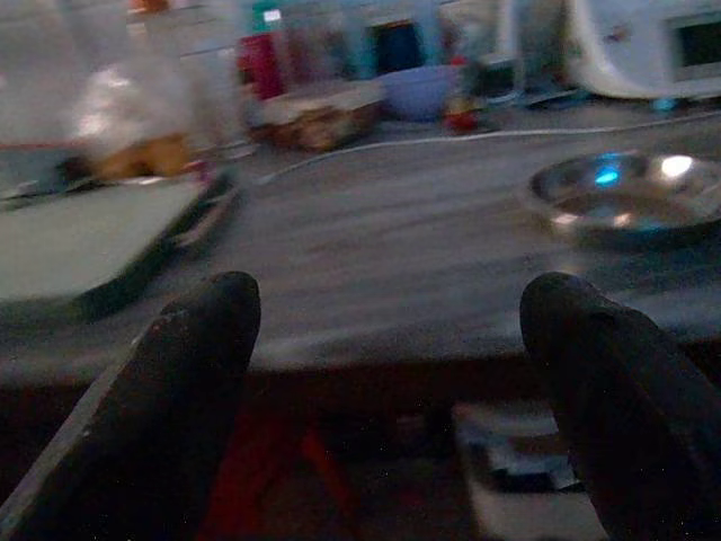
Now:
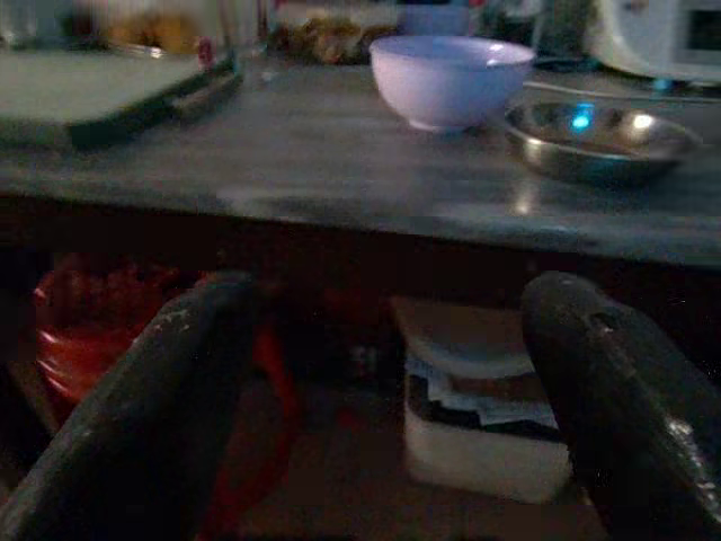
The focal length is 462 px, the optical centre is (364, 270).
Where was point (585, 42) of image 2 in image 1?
[570, 71]
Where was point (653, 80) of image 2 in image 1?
[653, 101]
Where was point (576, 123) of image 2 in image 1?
[600, 180]
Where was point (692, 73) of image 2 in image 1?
[694, 89]
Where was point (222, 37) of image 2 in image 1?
[212, 146]
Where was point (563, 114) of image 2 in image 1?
[585, 171]
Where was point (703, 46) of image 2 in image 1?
[699, 61]
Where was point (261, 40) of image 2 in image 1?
[251, 139]
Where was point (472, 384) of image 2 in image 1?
[535, 443]
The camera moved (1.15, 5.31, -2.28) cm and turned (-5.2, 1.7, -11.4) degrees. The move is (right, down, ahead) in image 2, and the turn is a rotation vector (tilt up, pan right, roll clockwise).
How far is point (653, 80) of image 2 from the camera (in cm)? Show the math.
In image 1: (653, 101)
Lens distortion: small
Without the rotation = (653, 101) rotated by (5.2, -1.7, 11.4) degrees = (675, 117)
Parallax in y = 117 − 80 = 37 px
Pixels from centre = 117 − 270 = -153 px
Depth = (focal length × move down − pixels from centre × move ahead) ÷ parallax = (462 × 5.31 − (-153) × (-2.28)) ÷ 37 = (2453.22 − 348.84) ÷ 37 = 2104.38 ÷ 37 = 56.9 cm
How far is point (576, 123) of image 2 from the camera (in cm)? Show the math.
In image 1: (600, 180)
Lens distortion: small
Without the rotation = (600, 180) rotated by (5.2, -1.7, 11.4) degrees = (604, 185)
Parallax in y = 185 − 123 = 62 px
Pixels from centre = 185 − 270 = -85 px
Depth = (focal length × move down − pixels from centre × move ahead) ÷ parallax = (462 × 5.31 − (-85) × (-2.28)) ÷ 62 = (2453.22 − 193.8) ÷ 62 = 2259.42 ÷ 62 = 36.4 cm
